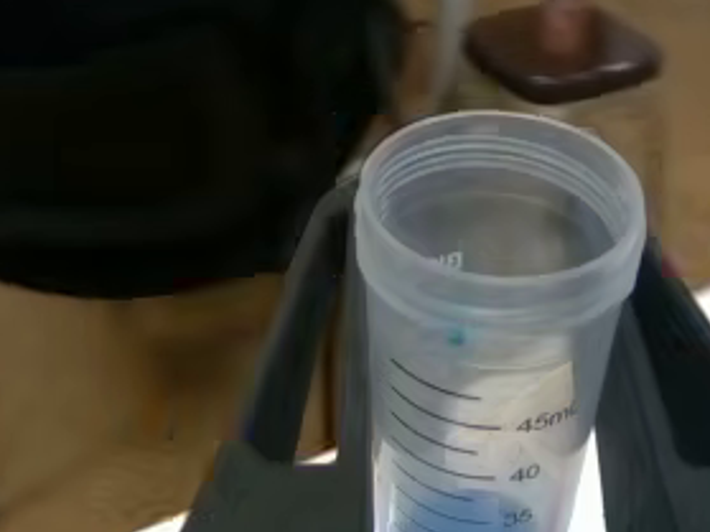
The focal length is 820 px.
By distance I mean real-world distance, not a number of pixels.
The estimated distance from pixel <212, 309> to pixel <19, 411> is 0.37 m.
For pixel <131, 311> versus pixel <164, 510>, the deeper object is pixel <131, 311>.
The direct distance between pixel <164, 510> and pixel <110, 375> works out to 0.30 m.
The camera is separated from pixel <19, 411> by 1.39 m.
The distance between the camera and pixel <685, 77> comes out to 2.19 m.
